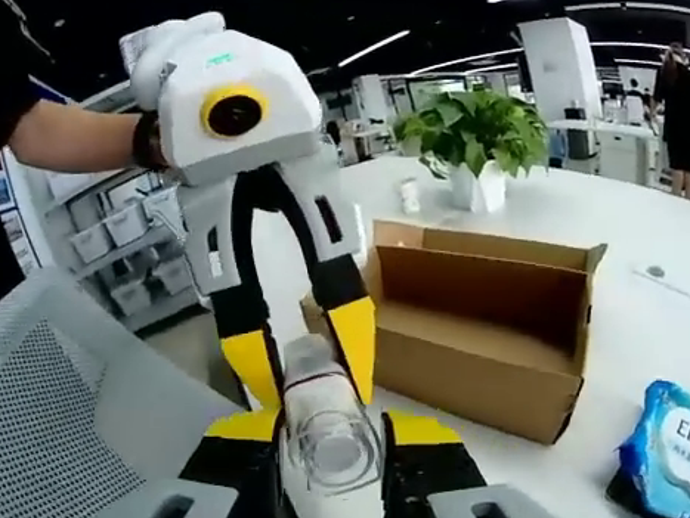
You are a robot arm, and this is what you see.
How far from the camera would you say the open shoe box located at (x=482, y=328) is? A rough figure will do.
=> About 14 in.
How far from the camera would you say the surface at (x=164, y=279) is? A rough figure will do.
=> About 84 in.
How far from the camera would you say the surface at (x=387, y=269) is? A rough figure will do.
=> About 17 in.
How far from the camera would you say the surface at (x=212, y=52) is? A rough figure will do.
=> About 4 in.
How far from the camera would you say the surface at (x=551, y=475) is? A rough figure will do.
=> About 7 in.
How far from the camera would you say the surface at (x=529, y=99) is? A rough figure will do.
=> About 176 in.
